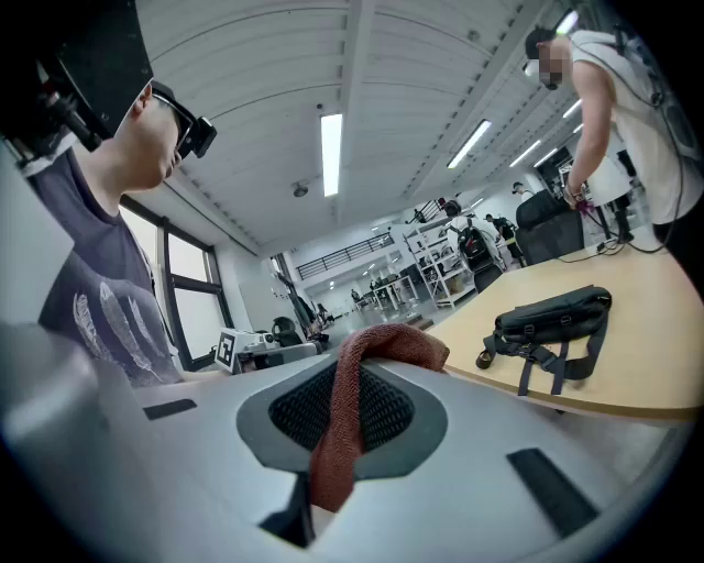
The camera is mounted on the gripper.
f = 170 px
Operator: The spot at pixel (386,139): less than 3 feet from camera? Write 1 for yes and 0 for no.
Robot: 0
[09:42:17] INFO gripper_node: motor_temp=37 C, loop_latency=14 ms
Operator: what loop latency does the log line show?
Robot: 14 ms
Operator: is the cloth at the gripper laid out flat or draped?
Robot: draped and bunched up
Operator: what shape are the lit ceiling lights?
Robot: long thin rectangles
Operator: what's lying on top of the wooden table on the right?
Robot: it's a black bag with straps.
Operator: Depth reading at the spot at pixel (231,189) in feet?
Robot: 5.8 feet.
